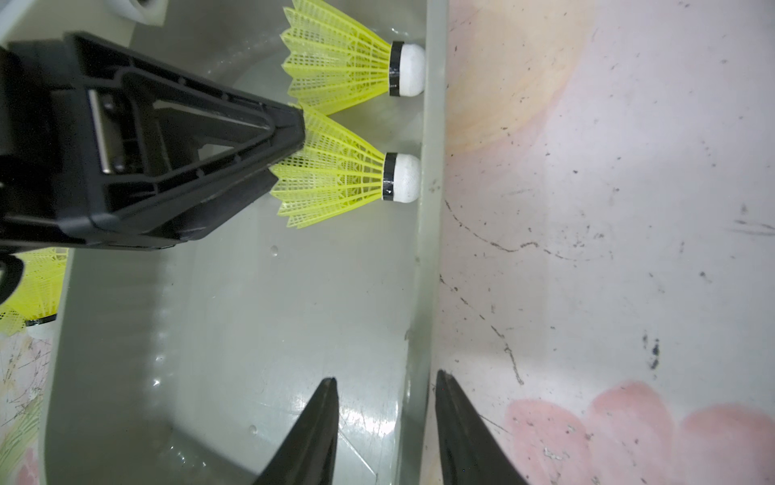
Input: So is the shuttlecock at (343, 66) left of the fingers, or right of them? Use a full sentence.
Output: Aligning the TCP with the shuttlecock at (343, 66) requires a shift to the left.
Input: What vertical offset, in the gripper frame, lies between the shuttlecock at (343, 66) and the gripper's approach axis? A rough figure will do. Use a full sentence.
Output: The TCP, moving up or down in the tool frame to center on the shuttlecock at (343, 66), needs to go 10cm up.
